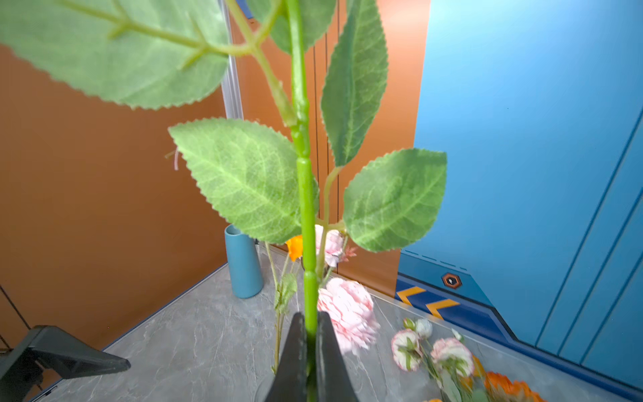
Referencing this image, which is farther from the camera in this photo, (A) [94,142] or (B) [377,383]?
(A) [94,142]

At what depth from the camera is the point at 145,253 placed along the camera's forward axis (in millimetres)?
676

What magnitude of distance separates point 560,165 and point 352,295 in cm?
46.4

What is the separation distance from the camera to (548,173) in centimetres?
42.5

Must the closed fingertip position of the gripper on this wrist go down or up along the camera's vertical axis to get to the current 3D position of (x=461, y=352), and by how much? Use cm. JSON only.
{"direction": "down", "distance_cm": 25.2}

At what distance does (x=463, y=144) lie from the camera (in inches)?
19.10

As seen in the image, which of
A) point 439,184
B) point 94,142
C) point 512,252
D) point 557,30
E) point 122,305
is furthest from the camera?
point 122,305

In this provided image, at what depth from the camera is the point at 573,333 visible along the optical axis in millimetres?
483

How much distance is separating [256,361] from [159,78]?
631mm

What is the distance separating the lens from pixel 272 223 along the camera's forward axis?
79 mm

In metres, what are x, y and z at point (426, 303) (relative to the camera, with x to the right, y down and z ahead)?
(0.329, 0.297, 0.656)

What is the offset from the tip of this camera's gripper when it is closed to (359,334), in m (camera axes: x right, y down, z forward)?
(0.050, 0.090, 0.146)

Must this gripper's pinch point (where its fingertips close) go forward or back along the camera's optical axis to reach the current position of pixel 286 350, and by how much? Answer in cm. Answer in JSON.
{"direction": "back", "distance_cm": 2.2}

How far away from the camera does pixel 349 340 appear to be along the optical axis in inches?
9.66

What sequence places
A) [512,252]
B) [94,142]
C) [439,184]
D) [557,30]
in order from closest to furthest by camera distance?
[439,184] < [557,30] < [512,252] < [94,142]

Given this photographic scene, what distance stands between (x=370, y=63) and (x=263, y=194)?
2.18 inches

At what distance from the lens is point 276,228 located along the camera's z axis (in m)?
0.08

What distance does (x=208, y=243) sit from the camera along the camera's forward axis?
84.6cm

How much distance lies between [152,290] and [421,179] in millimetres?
883

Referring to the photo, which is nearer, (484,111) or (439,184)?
(439,184)

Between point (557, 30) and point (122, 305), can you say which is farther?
point (122, 305)

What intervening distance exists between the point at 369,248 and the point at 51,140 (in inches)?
28.24

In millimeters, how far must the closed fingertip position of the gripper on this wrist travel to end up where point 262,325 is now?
619

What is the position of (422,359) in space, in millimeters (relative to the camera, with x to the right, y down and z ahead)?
(242, 345, 501)

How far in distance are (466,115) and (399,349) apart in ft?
1.63

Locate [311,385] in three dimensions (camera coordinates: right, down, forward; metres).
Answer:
(-0.001, 0.063, 0.079)

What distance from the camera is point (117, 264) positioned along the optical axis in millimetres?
621
